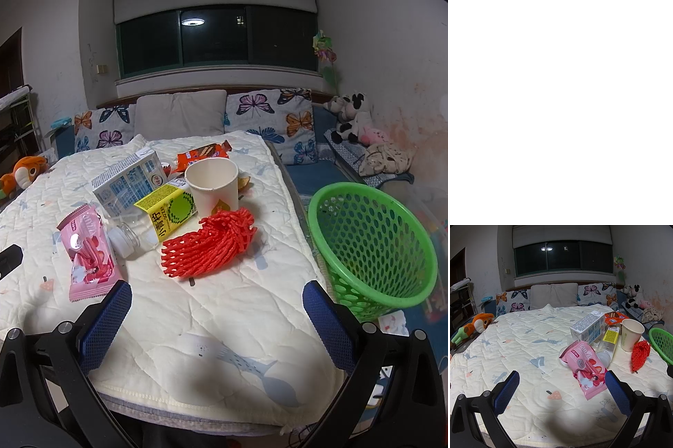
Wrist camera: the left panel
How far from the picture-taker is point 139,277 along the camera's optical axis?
233 mm

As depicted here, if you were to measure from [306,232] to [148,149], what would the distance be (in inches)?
10.36

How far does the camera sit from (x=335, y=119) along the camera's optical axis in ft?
3.88

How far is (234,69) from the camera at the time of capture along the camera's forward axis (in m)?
1.60

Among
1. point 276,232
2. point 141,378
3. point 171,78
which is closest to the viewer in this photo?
point 141,378

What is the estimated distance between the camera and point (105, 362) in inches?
5.87

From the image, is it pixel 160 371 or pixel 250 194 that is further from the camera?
pixel 250 194

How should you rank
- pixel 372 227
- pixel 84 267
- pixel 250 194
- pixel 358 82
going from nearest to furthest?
pixel 84 267, pixel 250 194, pixel 372 227, pixel 358 82

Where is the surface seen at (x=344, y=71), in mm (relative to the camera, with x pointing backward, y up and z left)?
(-1142, 1190, -960)

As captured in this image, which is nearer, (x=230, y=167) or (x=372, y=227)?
(x=230, y=167)

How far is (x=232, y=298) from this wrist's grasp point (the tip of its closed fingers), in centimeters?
9.4

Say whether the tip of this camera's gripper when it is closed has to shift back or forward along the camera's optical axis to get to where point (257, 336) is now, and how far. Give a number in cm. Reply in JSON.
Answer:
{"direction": "forward", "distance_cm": 4.9}

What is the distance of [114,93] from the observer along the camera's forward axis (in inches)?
65.05

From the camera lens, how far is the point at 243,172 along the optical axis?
1.426ft

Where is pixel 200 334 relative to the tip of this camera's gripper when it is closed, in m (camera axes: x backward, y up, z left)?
(-0.052, -0.069, 0.018)

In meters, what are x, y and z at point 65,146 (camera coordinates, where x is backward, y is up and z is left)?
(-1.315, 0.641, 1.312)

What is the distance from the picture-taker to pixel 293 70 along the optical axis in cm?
156.5

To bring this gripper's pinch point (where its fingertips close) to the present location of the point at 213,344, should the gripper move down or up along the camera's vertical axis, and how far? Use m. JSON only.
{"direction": "down", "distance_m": 0.075}

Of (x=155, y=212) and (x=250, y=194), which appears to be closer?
(x=155, y=212)

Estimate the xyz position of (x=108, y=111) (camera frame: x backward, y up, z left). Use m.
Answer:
(-1.101, 0.746, 0.754)

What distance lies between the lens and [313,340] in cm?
16.8

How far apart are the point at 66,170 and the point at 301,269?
713 millimetres

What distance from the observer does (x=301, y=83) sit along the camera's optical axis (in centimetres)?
162.5

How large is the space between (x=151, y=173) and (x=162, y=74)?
196.7cm

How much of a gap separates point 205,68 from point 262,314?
2.10 metres

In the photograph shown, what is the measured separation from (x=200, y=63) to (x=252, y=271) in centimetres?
218.7

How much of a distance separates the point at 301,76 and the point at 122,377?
2286mm
